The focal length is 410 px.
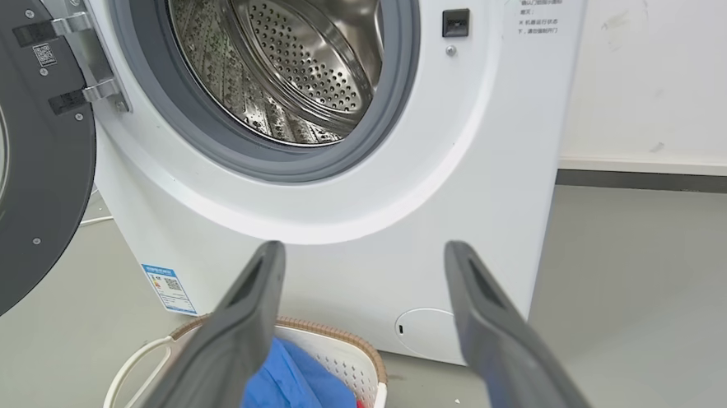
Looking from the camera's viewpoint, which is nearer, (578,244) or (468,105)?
(468,105)

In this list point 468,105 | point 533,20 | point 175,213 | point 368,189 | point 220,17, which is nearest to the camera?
point 533,20

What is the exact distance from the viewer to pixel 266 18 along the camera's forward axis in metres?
0.787

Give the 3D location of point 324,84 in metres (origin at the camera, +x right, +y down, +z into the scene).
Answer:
(-0.078, -0.237, 0.819)

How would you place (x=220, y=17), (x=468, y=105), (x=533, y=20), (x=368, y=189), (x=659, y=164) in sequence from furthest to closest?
(x=659, y=164), (x=220, y=17), (x=368, y=189), (x=468, y=105), (x=533, y=20)

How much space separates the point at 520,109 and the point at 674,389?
1.601ft

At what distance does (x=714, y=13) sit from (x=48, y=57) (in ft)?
3.460

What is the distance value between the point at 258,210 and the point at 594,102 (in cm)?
76.7

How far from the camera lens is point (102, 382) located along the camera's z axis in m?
0.653

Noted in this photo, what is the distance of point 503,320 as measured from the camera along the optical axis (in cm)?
8.1

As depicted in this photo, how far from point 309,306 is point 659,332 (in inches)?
21.75

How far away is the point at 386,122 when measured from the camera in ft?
1.384

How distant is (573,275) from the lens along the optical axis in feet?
2.465

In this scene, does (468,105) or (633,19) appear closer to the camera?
(468,105)

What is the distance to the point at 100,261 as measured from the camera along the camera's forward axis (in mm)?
959

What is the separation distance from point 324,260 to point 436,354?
0.216m

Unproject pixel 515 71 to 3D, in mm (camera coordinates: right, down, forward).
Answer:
(125, -110, 343)

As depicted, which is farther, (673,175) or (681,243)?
(673,175)

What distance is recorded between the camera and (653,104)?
861 millimetres

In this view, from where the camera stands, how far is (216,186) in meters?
0.541

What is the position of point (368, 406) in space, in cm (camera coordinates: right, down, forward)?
(0.6, 26.0, 50.5)

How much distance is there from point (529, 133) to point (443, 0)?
13.6 cm

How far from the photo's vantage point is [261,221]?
0.545 m
